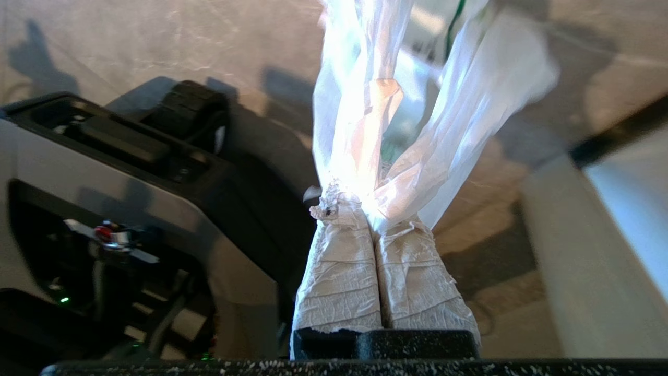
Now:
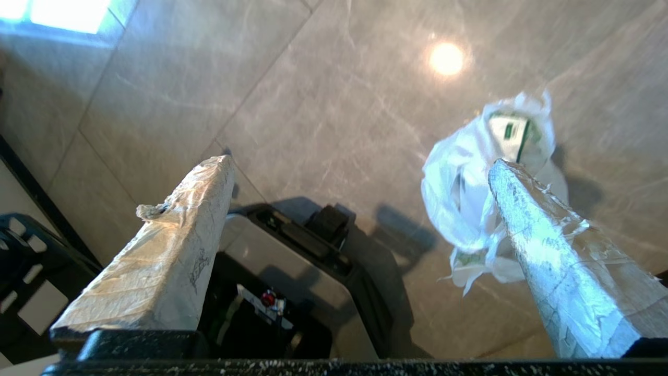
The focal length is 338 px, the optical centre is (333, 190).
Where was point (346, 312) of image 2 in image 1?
[206, 234]
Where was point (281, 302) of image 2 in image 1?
[120, 235]
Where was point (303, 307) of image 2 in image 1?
[152, 236]
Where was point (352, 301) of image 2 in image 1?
[207, 219]
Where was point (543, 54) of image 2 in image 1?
out of view
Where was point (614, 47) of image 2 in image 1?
out of view
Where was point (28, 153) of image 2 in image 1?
out of view
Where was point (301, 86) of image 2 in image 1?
out of view
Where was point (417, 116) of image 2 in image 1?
out of view
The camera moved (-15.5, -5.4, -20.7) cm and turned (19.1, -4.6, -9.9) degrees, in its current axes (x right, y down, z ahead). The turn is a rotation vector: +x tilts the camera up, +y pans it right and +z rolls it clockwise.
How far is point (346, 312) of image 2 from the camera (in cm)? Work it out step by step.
Same point in image 1: (206, 234)
Lens distortion: small
Without the rotation = (206, 234) rotated by (-19.1, 4.6, 9.9) degrees = (210, 332)
Parallax in x = 210 - 346 = -136 px
Pixels from centre = 210 - 333 = -123 px
Depth = (focal length × move right - pixels from centre × move ahead) / parallax = (338 × (-15.5) - (-123) × (-20.7)) / (-136) = (-5239 - 2546.1) / (-136) = -7785.1 / (-136) = 57.2 cm
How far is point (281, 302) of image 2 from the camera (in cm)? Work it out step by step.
Same point in image 1: (120, 235)
Lens distortion: small
Without the rotation = (120, 235) rotated by (-19.1, 4.6, 9.9) degrees = (126, 315)
Parallax in x = 126 - 281 = -155 px
Pixels from centre = 126 - 333 = -207 px
Depth = (focal length × move right - pixels from centre × move ahead) / parallax = (338 × (-15.5) - (-207) × (-20.7)) / (-155) = (-5239 - 4284.9) / (-155) = -9523.9 / (-155) = 61.4 cm
